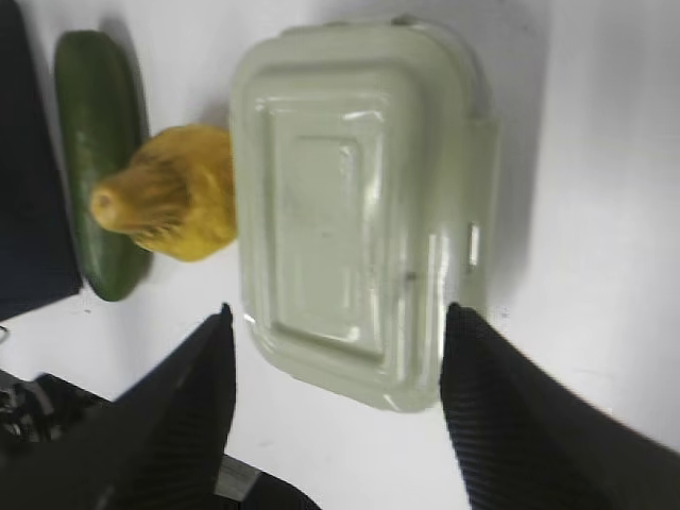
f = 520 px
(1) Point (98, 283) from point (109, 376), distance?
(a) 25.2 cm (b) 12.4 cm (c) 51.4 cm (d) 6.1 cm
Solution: b
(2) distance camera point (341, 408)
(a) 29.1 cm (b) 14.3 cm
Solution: a
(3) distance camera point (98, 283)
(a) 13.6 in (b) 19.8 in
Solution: a
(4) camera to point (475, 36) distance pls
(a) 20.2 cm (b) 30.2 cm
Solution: a
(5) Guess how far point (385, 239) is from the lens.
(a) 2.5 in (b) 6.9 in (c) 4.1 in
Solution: b
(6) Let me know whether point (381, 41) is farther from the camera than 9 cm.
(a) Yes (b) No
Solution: a
